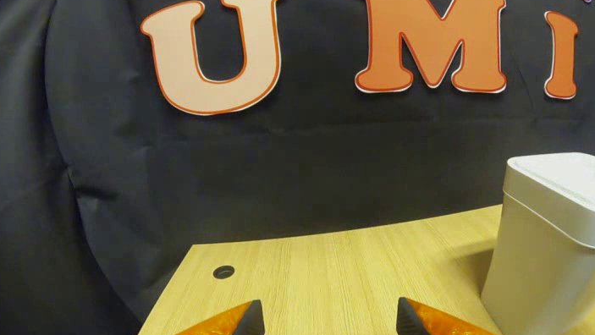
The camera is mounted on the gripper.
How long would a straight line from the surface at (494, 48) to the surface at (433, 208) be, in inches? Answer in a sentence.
The vector from the surface at (494, 48) to the surface at (433, 208) has a length of 20.2 in.
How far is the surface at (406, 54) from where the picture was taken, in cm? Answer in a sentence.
The distance between the lens and the surface at (406, 54) is 50.1 cm.
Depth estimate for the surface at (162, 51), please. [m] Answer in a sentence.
The surface at (162, 51) appears at a camera distance of 0.505 m.
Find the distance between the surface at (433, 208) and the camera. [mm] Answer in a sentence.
The surface at (433, 208) appears at a camera distance of 661 mm.
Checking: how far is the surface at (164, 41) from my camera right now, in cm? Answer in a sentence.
Looking through the camera, the surface at (164, 41) is about 49.4 cm away.
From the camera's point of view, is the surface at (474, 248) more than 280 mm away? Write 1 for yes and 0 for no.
1
